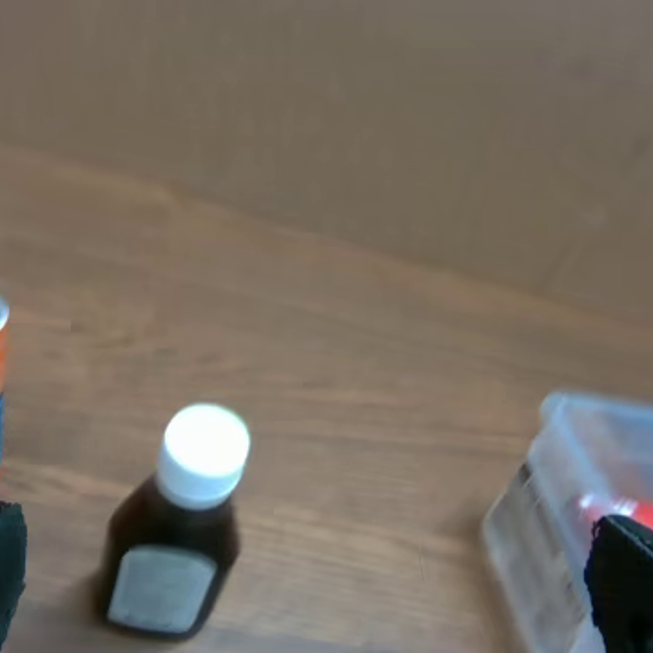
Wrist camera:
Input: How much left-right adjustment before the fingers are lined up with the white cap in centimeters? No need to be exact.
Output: About 3 cm left.
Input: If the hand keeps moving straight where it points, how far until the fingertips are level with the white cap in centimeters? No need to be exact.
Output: That'd be 10 cm.
